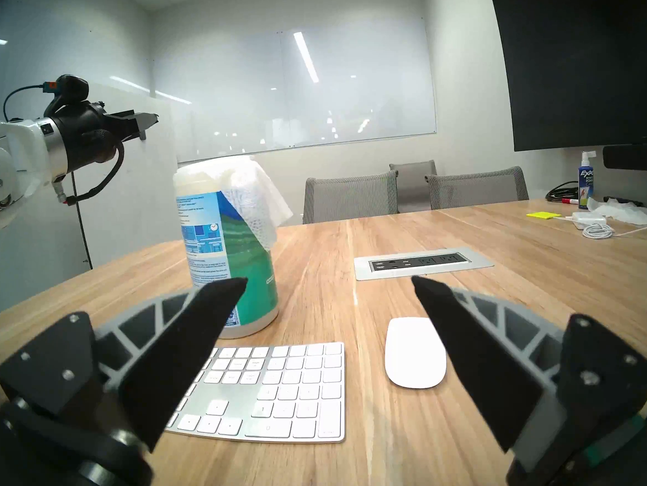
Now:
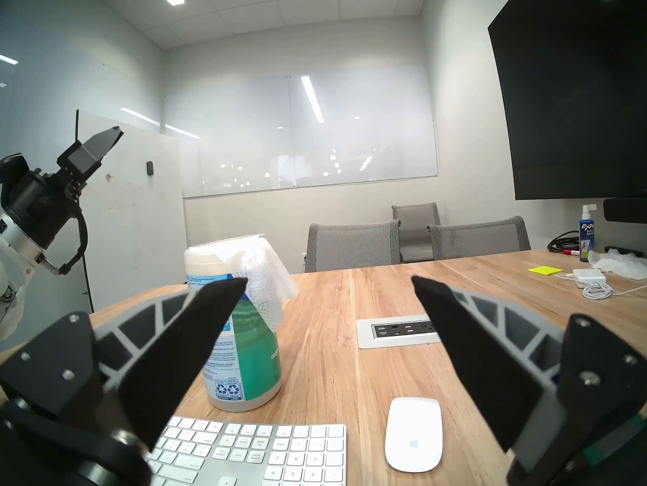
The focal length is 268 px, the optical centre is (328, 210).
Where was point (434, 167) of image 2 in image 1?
[433, 123]
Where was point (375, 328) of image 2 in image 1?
[373, 263]
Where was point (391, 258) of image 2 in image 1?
[388, 208]
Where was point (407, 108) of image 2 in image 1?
[405, 62]
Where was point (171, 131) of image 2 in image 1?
[162, 97]
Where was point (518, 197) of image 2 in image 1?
[517, 149]
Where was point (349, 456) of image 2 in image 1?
[347, 373]
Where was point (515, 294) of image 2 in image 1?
[513, 234]
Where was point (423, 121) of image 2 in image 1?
[421, 75]
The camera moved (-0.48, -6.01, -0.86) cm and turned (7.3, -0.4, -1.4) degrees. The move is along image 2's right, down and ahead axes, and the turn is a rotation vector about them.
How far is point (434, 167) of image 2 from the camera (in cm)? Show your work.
Same point in image 1: (433, 123)
Lens distortion: small
Without the rotation = (433, 123) rotated by (-7.3, 0.4, 1.4) degrees = (433, 162)
Disparity in y = 162 - 167 = -5 px, too small to triangulate
Depth: about 270.1 cm
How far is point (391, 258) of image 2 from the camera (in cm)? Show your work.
Same point in image 1: (388, 208)
Lens distortion: small
Without the rotation = (388, 208) rotated by (-7.3, 0.4, 1.4) degrees = (390, 244)
Disparity in y = 244 - 258 = -14 px
Pixels from centre = 244 - 210 = 34 px
Depth = (focal length * move down - pixels from centre * move ahead) / disparity = (268 * (-6.01) - 34 * (-0.86)) / (-14) = (-1610.68 - (-29.24)) / (-14) = -1581.44 / (-14) = 113.0 cm
